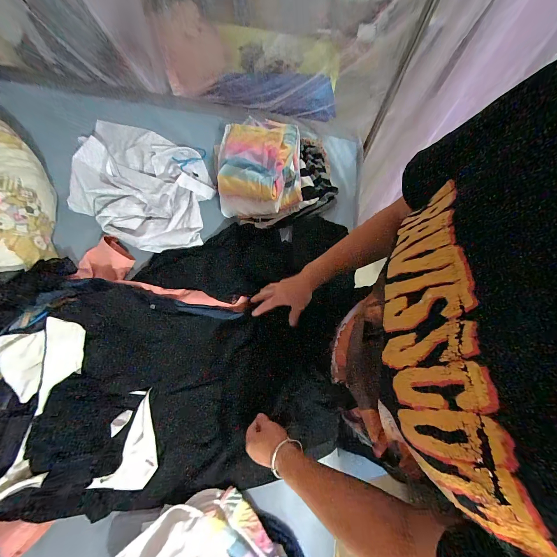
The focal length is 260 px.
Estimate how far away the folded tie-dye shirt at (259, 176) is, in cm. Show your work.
Endpoints: (259, 122), (259, 217)
Actual size ≈ 26.4 cm
Apparent size = 217 - 122 = 95 px
Distance from the camera = focal length · actual size / apparent size = 260 · 26.4 / 95 = 72.3 cm
